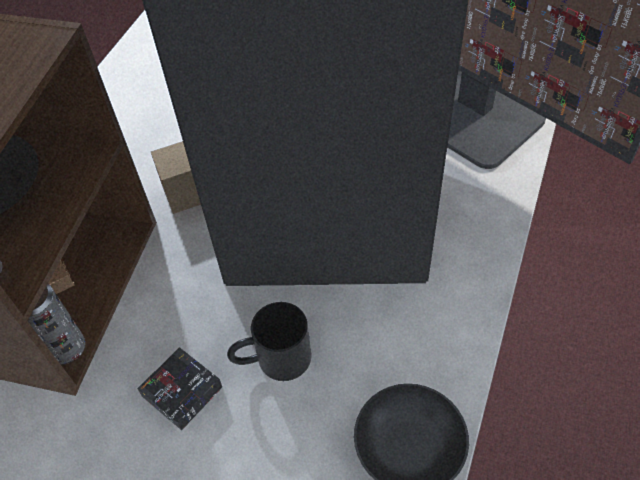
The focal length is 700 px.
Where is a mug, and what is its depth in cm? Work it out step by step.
Location: (277, 335)
Edge pixels: (263, 370), (290, 303)
Apparent size = √((290 - 263)² + (370 - 303)²) = 72 px
Physical size ≈ 9.7 cm
Depth = focal length × physical size / apparent size = 700 × 9.7 / 72 = 94.3 cm
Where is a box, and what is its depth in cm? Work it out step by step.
Location: (176, 177)
Edge pixels: (166, 146), (187, 208)
Apparent size = √((187 - 166)² + (208 - 146)²) = 65 px
Physical size ≈ 10.1 cm
Depth = focal length × physical size / apparent size = 700 × 10.1 / 65 = 108.8 cm
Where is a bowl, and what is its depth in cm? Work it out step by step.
Location: (411, 435)
Edge pixels: (354, 431), (467, 431)
Apparent size = 467 - 354 = 113 px
Physical size ≈ 13.5 cm
Depth = focal length × physical size / apparent size = 700 × 13.5 / 113 = 83.6 cm
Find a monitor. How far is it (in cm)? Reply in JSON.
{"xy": [547, 75], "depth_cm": 101.4}
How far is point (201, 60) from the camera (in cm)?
68.5
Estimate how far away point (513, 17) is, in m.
0.995
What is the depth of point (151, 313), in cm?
99.2
